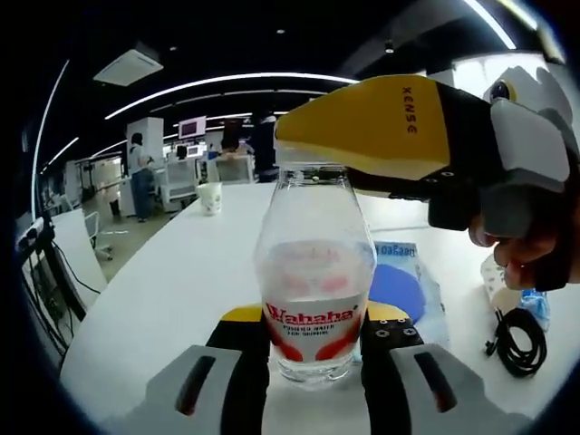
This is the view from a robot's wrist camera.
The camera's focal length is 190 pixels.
depth of the surface at (389, 214)
[a] 11.7 cm
[b] 19.2 cm
[c] 51.7 cm
[d] 31.5 cm
Answer: c
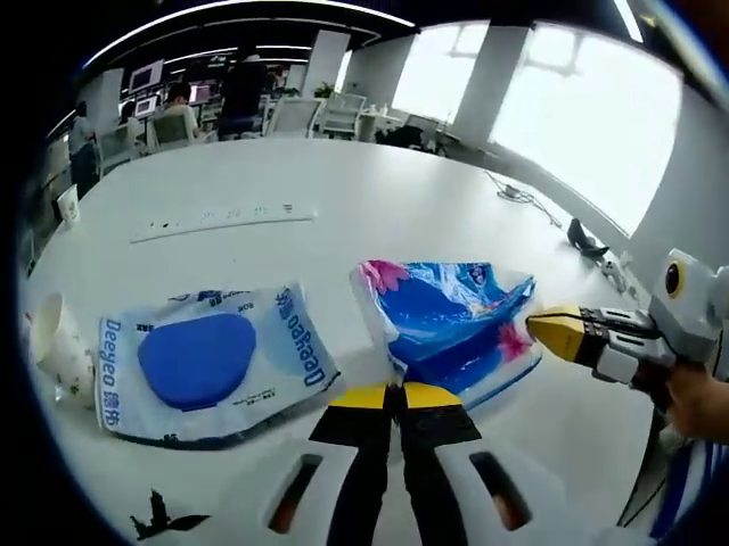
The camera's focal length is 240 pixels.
depth of the surface at (476, 145)
[a] 225.6 cm
[b] 348.7 cm
[c] 539.0 cm
Answer: a
